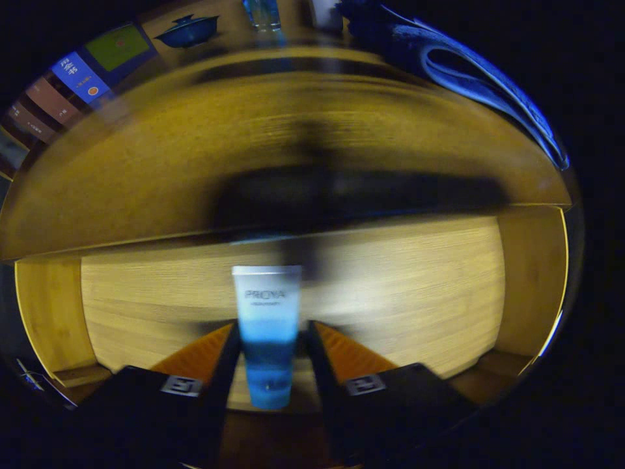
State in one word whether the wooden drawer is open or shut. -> Open
Looking at this photo, what's the depth of the open wooden drawer near (407, 292), in mm? Roughly is fine. -> Approximately 132 mm
I'd like to know the distance between the open wooden drawer near (407, 292) and the tube near (267, 305). Report lengths in mm. Roughly is fine. -> Approximately 94 mm
is the camera less than 50 mm away from the spot at (102, 185)
(yes/no) -> No
Pick the nearer of the tube near (267, 305) and the spot at (219, 276). -> The tube near (267, 305)
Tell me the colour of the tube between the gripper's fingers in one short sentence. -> The tube is blue, fading to a paler blue towards its flat end.
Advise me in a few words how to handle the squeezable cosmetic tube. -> Grip it gently, without squeezing hard.
